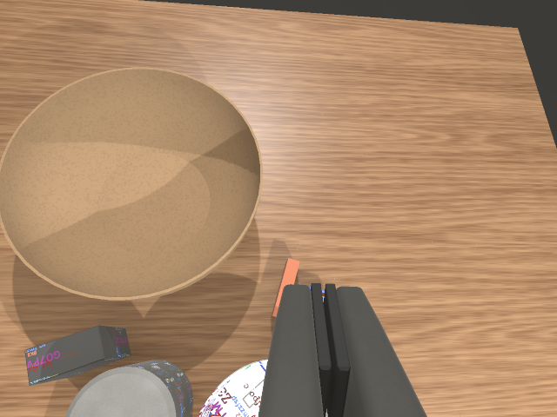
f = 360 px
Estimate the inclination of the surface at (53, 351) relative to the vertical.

90 degrees

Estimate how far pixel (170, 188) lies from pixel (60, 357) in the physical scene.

7.8 inches

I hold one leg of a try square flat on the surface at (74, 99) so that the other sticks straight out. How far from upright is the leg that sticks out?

82 degrees

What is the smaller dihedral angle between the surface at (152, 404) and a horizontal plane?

0 degrees

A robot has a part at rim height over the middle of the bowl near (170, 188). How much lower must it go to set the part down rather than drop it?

3.2 inches

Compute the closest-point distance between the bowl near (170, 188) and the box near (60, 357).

0.8 inches

